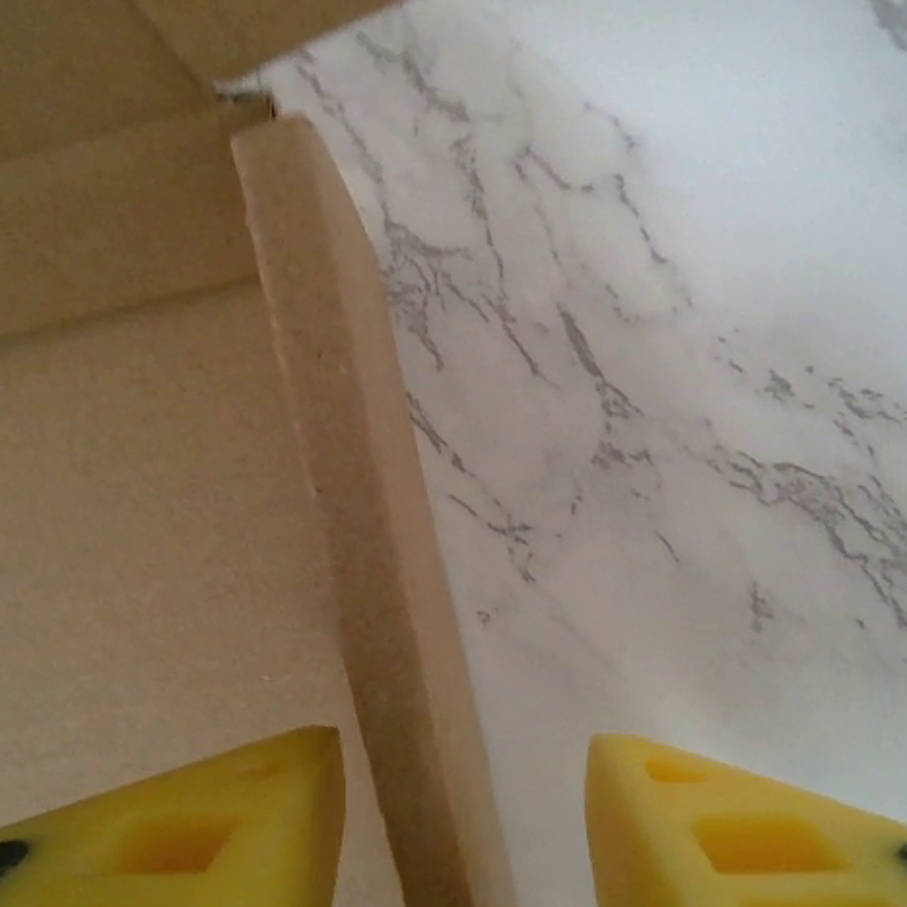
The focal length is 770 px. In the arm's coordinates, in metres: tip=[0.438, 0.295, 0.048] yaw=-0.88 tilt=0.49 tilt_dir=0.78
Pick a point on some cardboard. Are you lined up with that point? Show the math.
Cardboard: at (140, 542)
Where the gripper would land: (466, 767)
Offset right in the image: about -0.055 m
Offset up in the image: about 0.026 m
Image right, in the arm's axes = (cos(yaw), sin(yaw)) = (cos(-0.88), sin(-0.88)) = (0.637, -0.771)
Image up, in the arm's axes = (-sin(yaw), cos(yaw)) = (0.771, 0.637)
Move = offset right * image right + offset up * image up = -0.055 * (0.637, -0.771) + 0.026 * (0.771, 0.637) = (-0.015, 0.059) m
Goal = tip + move = (0.438, 0.295) + (-0.015, 0.059) = (0.423, 0.354) m
Distance to move = sqrt((-0.015)^2 + 0.059^2) = 0.061 m
Lined up (within 0.02 m)? 0.061 >= 0.02, so no
